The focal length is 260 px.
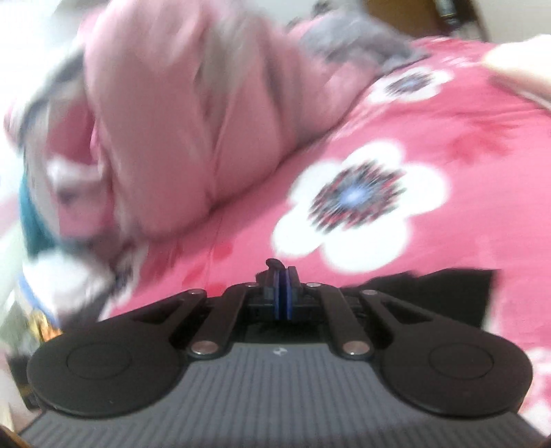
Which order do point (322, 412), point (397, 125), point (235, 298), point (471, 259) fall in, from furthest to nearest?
1. point (397, 125)
2. point (471, 259)
3. point (235, 298)
4. point (322, 412)

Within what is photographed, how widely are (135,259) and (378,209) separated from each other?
63.1cm

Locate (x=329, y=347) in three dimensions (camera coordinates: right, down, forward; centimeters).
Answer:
(1.3, 3.4, 6.0)

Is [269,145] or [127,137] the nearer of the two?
[127,137]

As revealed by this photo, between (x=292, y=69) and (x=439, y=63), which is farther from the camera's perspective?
(x=439, y=63)

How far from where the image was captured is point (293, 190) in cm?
42.6

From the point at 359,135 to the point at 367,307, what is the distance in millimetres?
416

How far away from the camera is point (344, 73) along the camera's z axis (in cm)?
51.5

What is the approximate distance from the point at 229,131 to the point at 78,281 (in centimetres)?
58.0

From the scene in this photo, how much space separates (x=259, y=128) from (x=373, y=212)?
0.226 meters

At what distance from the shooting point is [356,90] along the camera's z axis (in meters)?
0.528

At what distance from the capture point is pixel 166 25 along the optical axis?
23.4cm

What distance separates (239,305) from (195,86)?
31.8 cm

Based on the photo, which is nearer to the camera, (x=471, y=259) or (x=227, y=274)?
(x=471, y=259)

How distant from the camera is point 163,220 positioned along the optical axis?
0.432m

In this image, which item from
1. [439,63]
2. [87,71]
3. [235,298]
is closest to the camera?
[235,298]

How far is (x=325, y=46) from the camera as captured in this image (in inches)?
20.26

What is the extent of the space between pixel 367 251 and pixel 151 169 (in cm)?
31.5

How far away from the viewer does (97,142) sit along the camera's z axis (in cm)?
30.0

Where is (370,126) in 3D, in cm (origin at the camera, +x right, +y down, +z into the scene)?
(16.8, -17.3, 43.7)

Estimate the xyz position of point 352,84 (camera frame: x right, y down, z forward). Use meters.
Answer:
(0.167, -0.312, 0.522)

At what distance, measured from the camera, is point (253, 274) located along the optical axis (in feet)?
1.086

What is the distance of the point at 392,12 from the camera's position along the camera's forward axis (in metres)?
1.525
